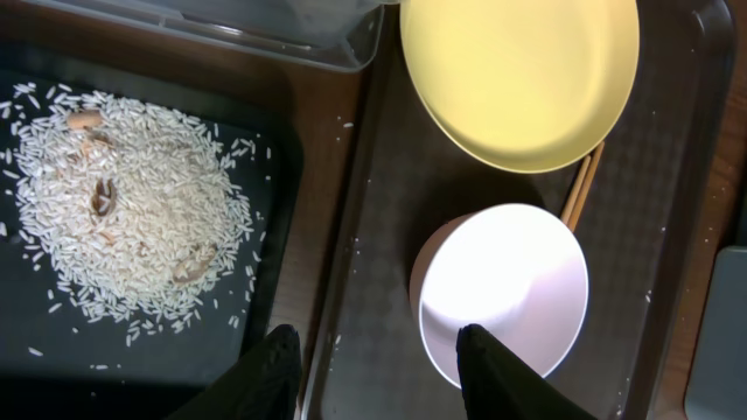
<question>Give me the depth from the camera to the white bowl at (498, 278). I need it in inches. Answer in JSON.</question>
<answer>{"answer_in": 10.9}</answer>
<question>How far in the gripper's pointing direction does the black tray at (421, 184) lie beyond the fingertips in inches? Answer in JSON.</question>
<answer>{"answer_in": 6.6}</answer>
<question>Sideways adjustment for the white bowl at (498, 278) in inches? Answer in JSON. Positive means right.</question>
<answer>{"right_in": 3.5}</answer>
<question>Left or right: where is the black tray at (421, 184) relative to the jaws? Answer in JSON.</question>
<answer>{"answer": "right"}</answer>
